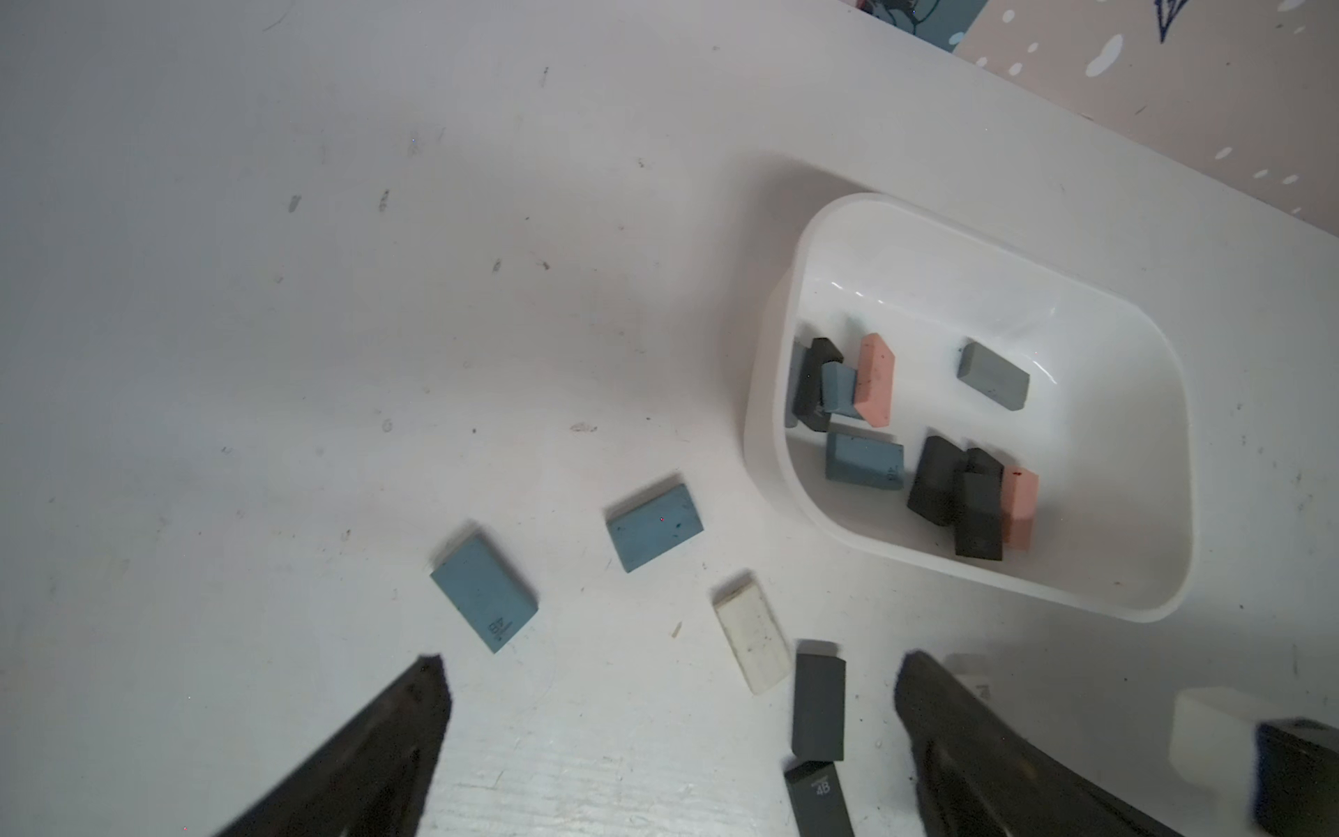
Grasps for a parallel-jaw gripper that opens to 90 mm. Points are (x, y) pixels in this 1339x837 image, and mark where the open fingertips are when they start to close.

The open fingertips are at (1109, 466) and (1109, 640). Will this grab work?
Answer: No

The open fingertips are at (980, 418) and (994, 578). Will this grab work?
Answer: No

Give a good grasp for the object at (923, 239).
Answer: [[930, 591], [945, 431]]

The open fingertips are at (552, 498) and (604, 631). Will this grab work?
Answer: No

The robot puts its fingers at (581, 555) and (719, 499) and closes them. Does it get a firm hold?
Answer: No

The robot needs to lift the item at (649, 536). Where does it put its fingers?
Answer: [[633, 482], [672, 572]]

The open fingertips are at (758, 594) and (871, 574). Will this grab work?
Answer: No

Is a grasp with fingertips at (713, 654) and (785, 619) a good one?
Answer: Yes

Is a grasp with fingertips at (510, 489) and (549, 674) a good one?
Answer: No

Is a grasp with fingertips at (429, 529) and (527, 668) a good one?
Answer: Yes

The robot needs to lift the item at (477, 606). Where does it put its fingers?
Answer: [[444, 632], [527, 553]]

